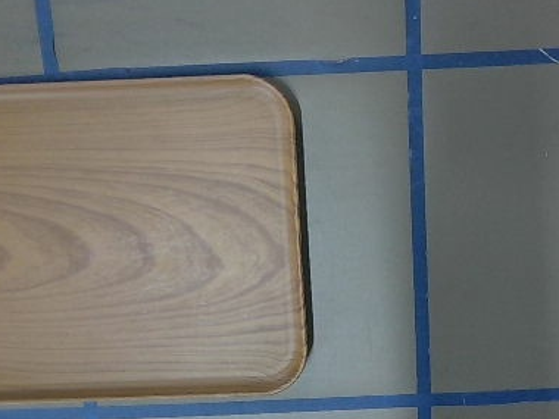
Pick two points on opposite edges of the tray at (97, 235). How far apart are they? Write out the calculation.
Actual span: about 22.4 cm
Opposite edges: (88, 82), (99, 395)
Span in the image = sqrt((99 - 88)^2 + (395 - 82)^2) = 313 px
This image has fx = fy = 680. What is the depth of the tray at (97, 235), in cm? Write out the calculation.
Distance = focal length * actual span / span in the image = 680 * 22.4 / 313 = 48.7 cm
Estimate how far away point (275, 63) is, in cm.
45.6
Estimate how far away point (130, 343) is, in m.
0.49
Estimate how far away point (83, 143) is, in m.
0.47
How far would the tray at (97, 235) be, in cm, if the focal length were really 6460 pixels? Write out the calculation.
Distance = focal length * actual span / span in the image = 6460 * 22.4 / 313 = 462.3 cm
